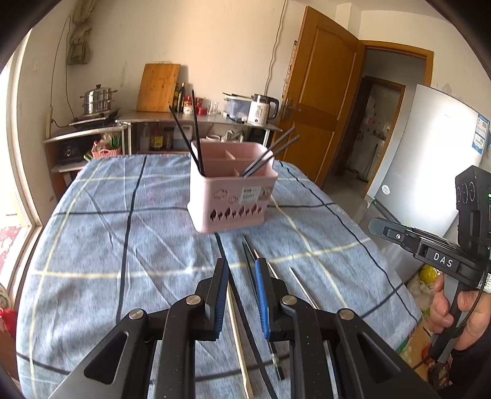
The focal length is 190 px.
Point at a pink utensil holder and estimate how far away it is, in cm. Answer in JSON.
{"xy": [226, 200], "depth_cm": 31.6}
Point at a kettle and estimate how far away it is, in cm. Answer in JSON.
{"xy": [260, 108], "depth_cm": 119.2}
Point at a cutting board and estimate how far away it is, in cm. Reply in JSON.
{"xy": [159, 79], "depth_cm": 111.9}
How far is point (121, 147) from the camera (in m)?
1.030
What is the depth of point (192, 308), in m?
0.072
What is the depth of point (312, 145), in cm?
163.6
